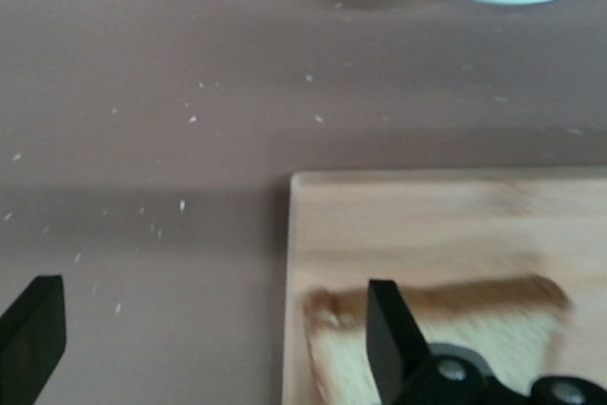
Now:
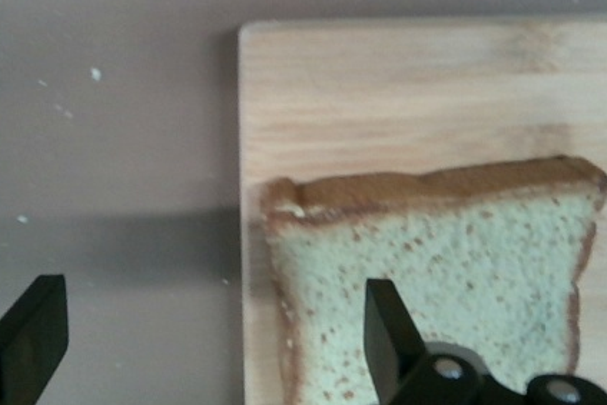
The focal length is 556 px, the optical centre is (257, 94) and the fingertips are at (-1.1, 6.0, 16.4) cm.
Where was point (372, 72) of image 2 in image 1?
[391, 213]
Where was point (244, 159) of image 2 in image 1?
[291, 274]
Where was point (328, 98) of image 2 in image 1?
[357, 231]
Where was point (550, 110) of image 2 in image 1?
[527, 242]
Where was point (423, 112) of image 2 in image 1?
[428, 243]
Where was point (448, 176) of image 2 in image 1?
[447, 291]
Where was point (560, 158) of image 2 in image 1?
[534, 278]
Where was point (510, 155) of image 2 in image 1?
[495, 274]
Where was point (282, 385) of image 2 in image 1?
out of view
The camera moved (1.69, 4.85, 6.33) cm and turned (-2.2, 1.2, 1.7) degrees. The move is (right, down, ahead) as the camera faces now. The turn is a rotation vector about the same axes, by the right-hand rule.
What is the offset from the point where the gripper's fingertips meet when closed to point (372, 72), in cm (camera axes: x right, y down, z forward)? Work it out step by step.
In image 1: (391, 213)
Lens distortion: small
With the camera's turn undone = (391, 213) rotated by (2.2, -1.2, -1.7) degrees = (381, 187)
Shift in y = 187 - 72 = 115 px
Pixels from centre = 187 - 94 = 93 px
Depth = (focal length * move down - pixels from centre * move ahead) / shift = (556 * 4.85 - 93 * 6.33) / 115 = (2696.6 - 588.69) / 115 = 2107.91 / 115 = 18.3 cm
Right of the camera = (x - centre x) * depth / focal length = (372 - 257) * 18.3 / 556 = 3.8 cm
Down from the camera = (y - centre y) * depth / focal length = (72 - 94) * 18.3 / 556 = -0.7 cm
From the fingertips = (right, down, depth) - fingertips = (3.8, -0.7, 18.3) - (-1.1, 6.0, 16.4) = (4.9, -6.7, 1.9) cm
Would the fingertips close on that exact spot? no
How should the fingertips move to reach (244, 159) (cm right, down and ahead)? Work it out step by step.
In image 1: (291, 274)
Lens distortion: small
With the camera's turn undone = (291, 274) rotated by (2.2, -1.2, -1.7) degrees = (284, 250)
Shift in y = 250 - 159 = 91 px
Pixels from centre = 250 - 94 = 156 px
Depth = (focal length * move down - pixels from centre * move ahead) / shift = (556 * 4.85 - 156 * 6.33) / 91 = (2696.6 - 987.48) / 91 = 1709.12 / 91 = 18.8 cm
Right of the camera = (x - centre x) * depth / focal length = (244 - 257) * 18.8 / 556 = -0.4 cm
Down from the camera = (y - centre y) * depth / focal length = (159 - 94) * 18.8 / 556 = 2.2 cm
From the fingertips = (right, down, depth) - fingertips = (-0.4, 2.2, 18.8) - (-1.1, 6.0, 16.4) = (0.7, -3.8, 2.4) cm
Would the fingertips close on that exact spot? no
